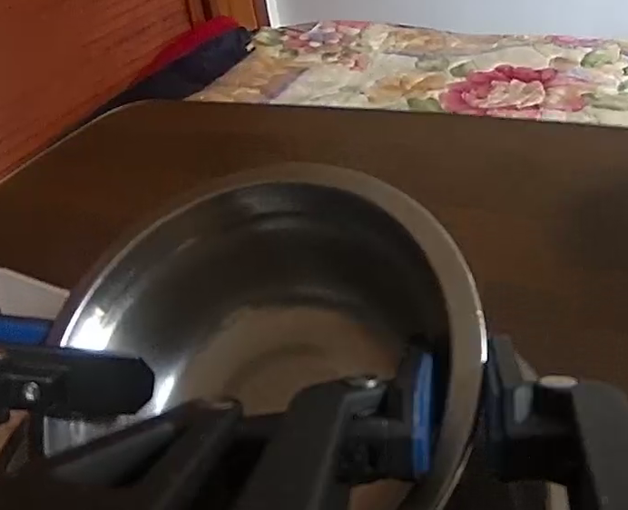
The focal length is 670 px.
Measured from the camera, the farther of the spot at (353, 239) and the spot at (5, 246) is the spot at (5, 246).
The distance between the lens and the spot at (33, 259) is 40.9 cm.
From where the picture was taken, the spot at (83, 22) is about 113.3 cm away.
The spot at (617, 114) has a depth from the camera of 95.4 cm.
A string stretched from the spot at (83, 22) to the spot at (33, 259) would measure 87.4 cm.
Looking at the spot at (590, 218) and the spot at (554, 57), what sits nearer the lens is the spot at (590, 218).
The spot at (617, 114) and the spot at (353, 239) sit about 94.0 cm from each other.
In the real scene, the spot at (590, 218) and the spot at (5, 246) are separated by 37.6 cm, point to point.
